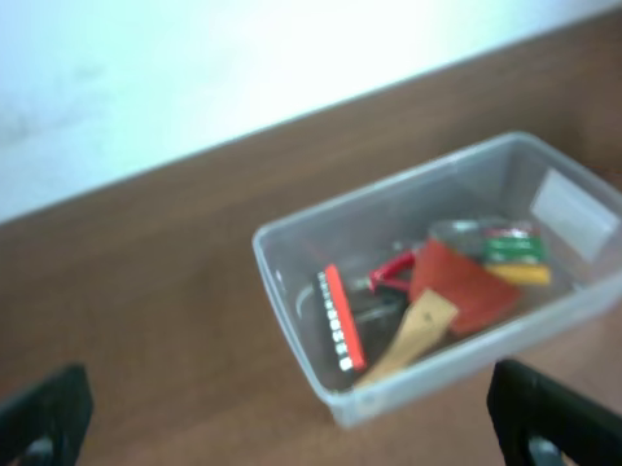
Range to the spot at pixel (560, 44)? About 754 mm from the camera.
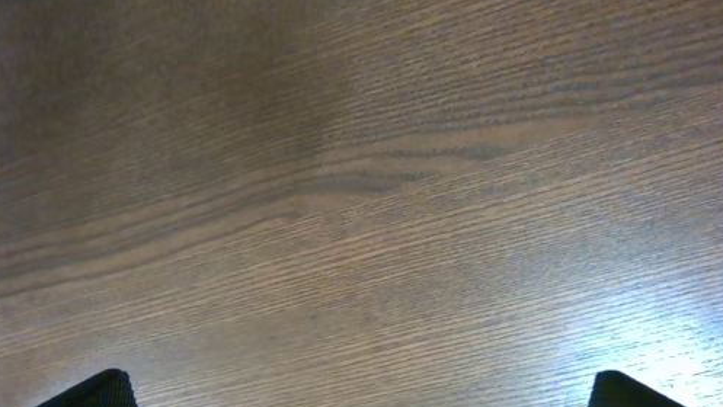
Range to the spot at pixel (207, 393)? About 241 mm from the camera.
